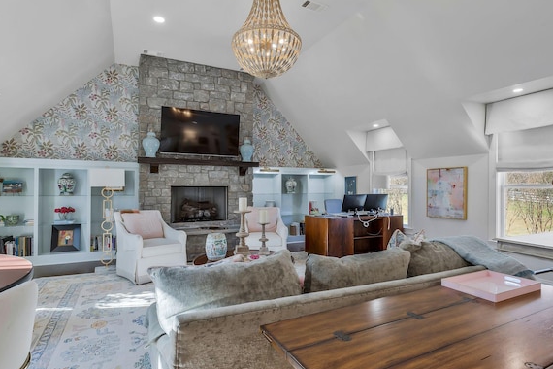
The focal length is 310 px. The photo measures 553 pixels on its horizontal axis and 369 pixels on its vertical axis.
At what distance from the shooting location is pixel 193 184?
5.22 meters

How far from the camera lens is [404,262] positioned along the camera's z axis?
1.67 m

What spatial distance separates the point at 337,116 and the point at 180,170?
2.91m

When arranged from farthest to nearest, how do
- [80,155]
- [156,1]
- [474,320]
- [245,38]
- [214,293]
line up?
[80,155], [156,1], [245,38], [214,293], [474,320]

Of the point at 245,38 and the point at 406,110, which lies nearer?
the point at 245,38

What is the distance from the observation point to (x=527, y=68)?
323 cm

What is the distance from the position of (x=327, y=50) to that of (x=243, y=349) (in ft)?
13.9

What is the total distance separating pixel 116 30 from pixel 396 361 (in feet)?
15.1

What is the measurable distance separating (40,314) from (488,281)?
349 centimetres

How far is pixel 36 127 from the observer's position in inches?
179

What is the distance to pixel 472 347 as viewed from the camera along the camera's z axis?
0.88 m

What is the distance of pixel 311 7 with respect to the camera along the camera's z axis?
347 cm

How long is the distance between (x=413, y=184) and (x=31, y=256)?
5916 mm

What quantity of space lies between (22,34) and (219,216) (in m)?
3.60

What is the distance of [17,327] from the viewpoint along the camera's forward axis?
1107 mm

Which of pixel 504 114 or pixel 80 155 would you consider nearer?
pixel 504 114

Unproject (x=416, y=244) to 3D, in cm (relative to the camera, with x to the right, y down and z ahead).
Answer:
(82, 35, 184)

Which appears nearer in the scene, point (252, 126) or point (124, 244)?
point (124, 244)

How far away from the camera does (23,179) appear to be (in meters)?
4.42

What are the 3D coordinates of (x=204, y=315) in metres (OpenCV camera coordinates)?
(-0.27, 0.48, 1.13)

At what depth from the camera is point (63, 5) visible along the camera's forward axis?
2.81 meters

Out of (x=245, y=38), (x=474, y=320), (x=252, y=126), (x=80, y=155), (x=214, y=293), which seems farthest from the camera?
(x=252, y=126)

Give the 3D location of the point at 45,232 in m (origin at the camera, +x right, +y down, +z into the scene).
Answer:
(-3.44, 0.71, 4.49)
